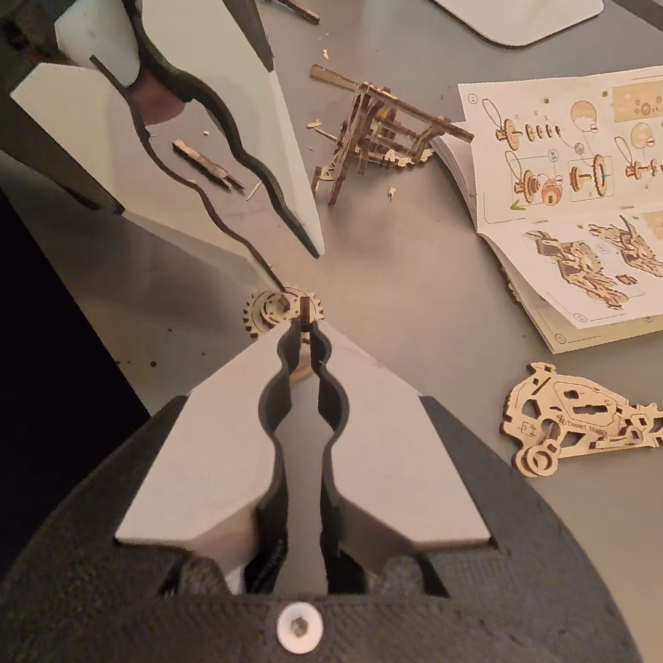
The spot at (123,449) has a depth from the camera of 7.5 centimetres.
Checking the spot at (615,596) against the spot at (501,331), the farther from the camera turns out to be the spot at (501,331).
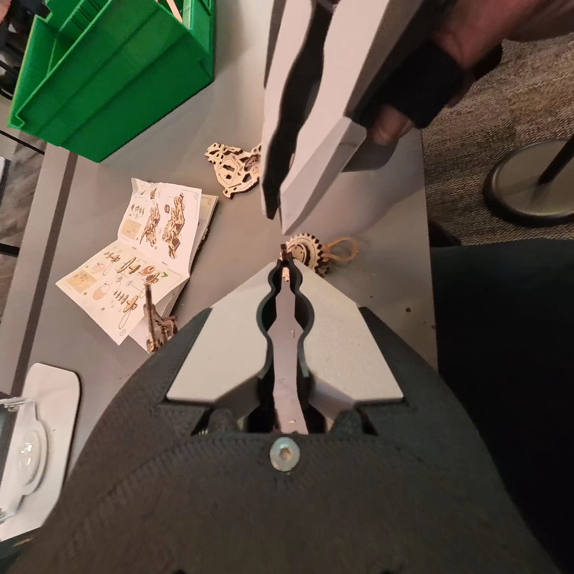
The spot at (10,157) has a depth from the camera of 340.9 centimetres.
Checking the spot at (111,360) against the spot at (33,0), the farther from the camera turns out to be the spot at (33,0).
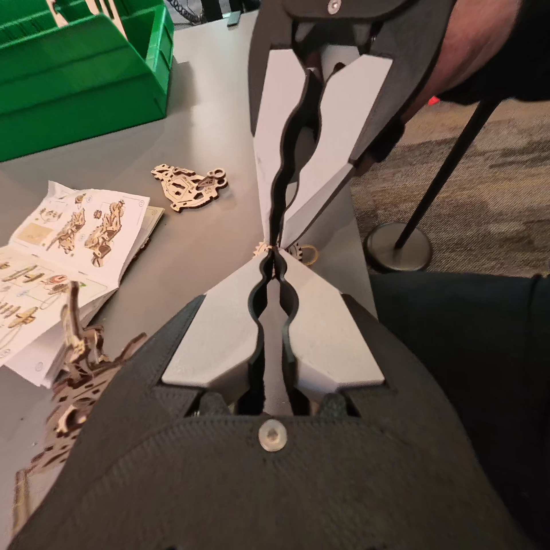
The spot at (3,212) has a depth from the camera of 28.2 centimetres.
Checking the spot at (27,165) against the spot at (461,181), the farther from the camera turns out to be the spot at (461,181).
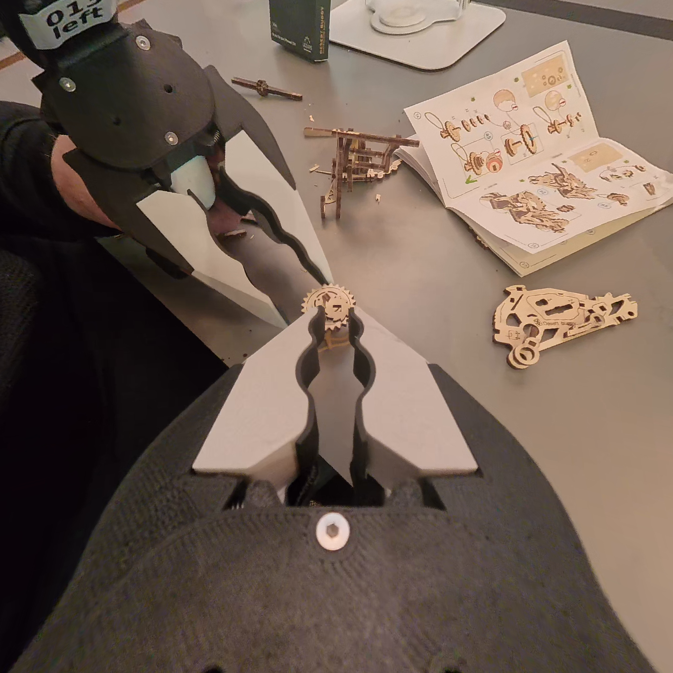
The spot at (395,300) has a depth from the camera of 20.9 centimetres.
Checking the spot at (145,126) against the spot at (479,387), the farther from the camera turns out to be the spot at (479,387).
